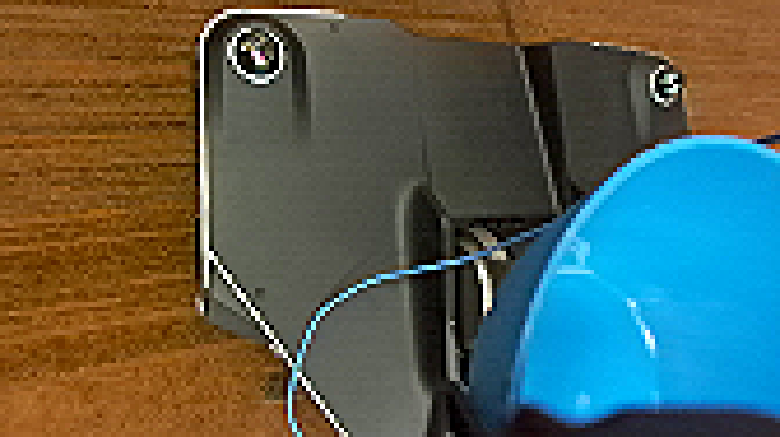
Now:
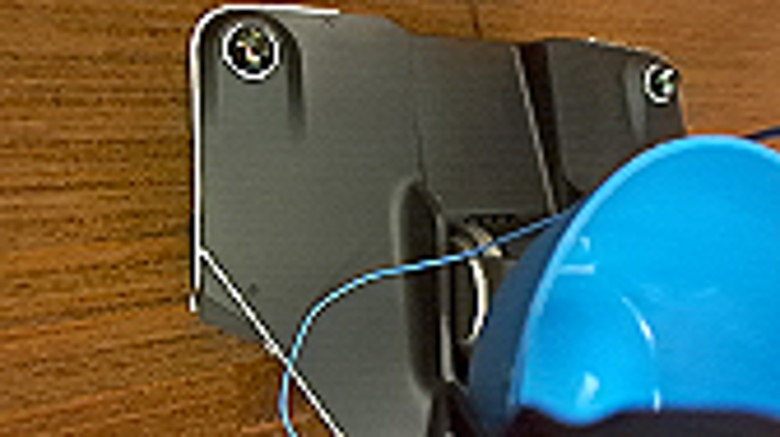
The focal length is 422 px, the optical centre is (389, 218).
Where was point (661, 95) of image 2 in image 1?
[666, 98]
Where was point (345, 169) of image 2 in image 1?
[350, 173]
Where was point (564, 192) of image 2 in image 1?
[568, 195]
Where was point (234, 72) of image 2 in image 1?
[239, 76]
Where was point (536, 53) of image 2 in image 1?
[540, 57]
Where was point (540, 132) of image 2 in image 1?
[545, 134]
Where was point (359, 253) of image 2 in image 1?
[365, 257]
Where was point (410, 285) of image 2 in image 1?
[415, 290]
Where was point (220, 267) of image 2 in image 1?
[226, 268]
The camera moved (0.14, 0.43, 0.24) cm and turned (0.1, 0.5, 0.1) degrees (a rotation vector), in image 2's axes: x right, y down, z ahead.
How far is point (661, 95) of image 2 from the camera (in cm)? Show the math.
In image 1: (666, 98)
Lens distortion: small
Corrected for the turn = (666, 98) rotated by (-0.1, -0.5, -0.1) degrees = (660, 99)
Parallax in y = 99 - 95 = 4 px, too small to triangulate
Estimated depth ~ 58.1 cm
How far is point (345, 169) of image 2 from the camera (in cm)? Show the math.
In image 1: (350, 173)
Lens distortion: small
Corrected for the turn = (350, 173) rotated by (-0.1, -0.5, -0.1) degrees = (346, 174)
Parallax in y = 174 - 169 = 5 px, too small to triangulate
Estimated depth ~ 43.1 cm
